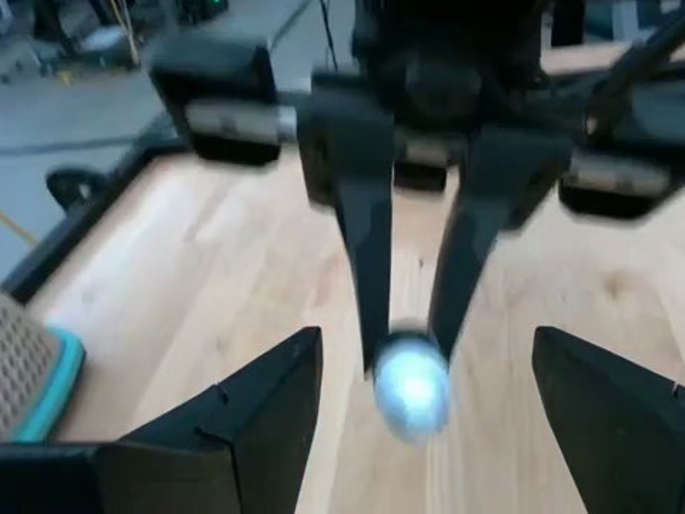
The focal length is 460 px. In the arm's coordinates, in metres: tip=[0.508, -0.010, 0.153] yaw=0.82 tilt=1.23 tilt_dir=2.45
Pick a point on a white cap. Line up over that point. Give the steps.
White cap: at (410, 384)
Spot straight below the gripper: (429, 356)
Offset right in the image ≈ -0.005 m
Offset up in the image ≈ -0.010 m
Image right, in the arm's axes = (cos(yaw), sin(yaw)) = (cos(0.82), sin(0.82)) = (0.682, 0.731)
Image up, in the arm's axes = (-sin(yaw), cos(yaw)) = (-0.731, 0.682)
Move = offset right * image right + offset up * image up = -0.005 * (0.682, 0.731) + (-0.010) * (-0.731, 0.682) = (0.004, -0.010) m
Target = tip + move = (0.508, -0.010) + (0.004, -0.010) = (0.512, -0.020) m
Distance to move = sqrt(0.004^2 + (-0.010)^2) = 0.011 m
Lined up before the move (within 0.02 m)? 0.011 < 0.02, so yes
